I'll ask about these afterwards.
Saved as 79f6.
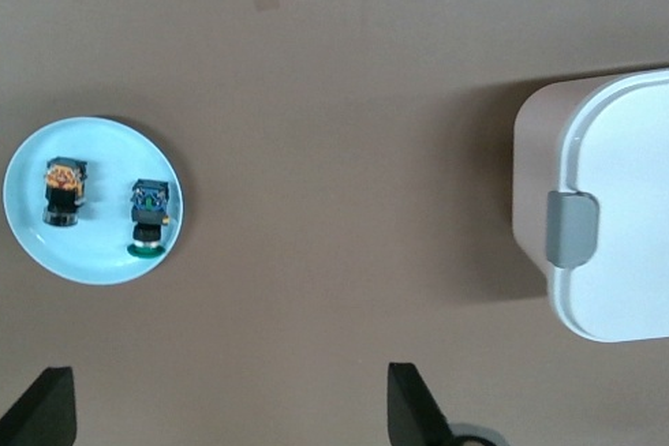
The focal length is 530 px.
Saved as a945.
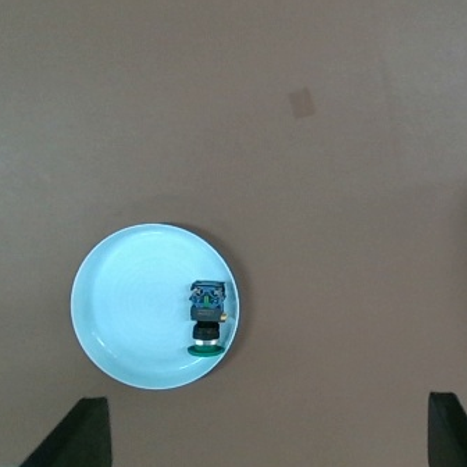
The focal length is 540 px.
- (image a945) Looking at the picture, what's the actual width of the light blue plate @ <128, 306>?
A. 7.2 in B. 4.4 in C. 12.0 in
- A
